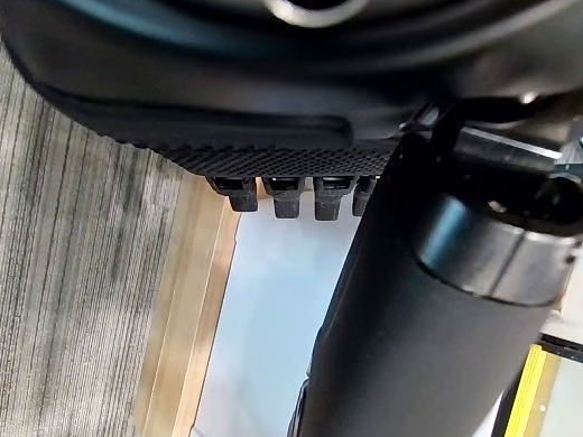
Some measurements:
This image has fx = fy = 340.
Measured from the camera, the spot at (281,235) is 45.3 centimetres away.
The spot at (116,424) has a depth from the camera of 61.4 centimetres.
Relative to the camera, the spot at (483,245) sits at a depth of 6.0 centimetres.
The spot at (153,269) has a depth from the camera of 62.3 centimetres.
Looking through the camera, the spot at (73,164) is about 53.6 centimetres away.
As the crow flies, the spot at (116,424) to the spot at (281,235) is 48.8 centimetres.
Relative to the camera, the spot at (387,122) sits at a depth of 6.2 centimetres.
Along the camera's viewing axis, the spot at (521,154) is 6.1 centimetres out.
